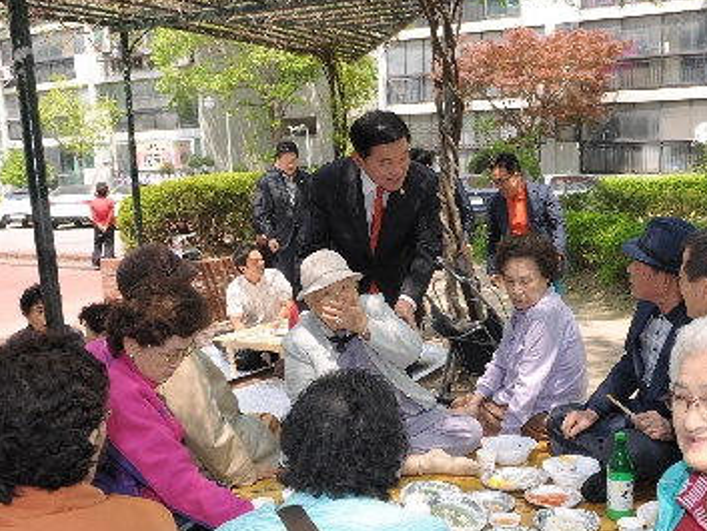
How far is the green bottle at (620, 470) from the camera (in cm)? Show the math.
Edge pixels: (621, 430), (619, 518)
Actual size ≈ 31.3 cm
Size in pixels = √((621 - 619)² + (518 - 430)²) = 88 px
Focal length ≈ 860 px
Depth = focal length × actual size / size in pixels = 860 × 31.3 / 88 = 305.9 cm
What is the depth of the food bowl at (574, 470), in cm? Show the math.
Edge pixels: (542, 461), (599, 471)
Actual size ≈ 22.7 cm
Size in pixels = √((599 - 542)² + (471 - 461)²) = 58 px
Depth = focal length × actual size / size in pixels = 860 × 22.7 / 58 = 336.6 cm
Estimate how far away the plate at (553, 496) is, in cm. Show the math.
Edge pixels: (524, 496), (582, 496)
Actual size ≈ 21.3 cm
Size in pixels = 582 - 524 = 58 px
Depth = focal length × actual size / size in pixels = 860 × 21.3 / 58 = 315.8 cm
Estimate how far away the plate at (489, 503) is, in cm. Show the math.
Edge pixels: (469, 498), (514, 498)
Actual size ≈ 16.7 cm
Size in pixels = 514 - 469 = 45 px
Depth = focal length × actual size / size in pixels = 860 × 16.7 / 45 = 319.2 cm
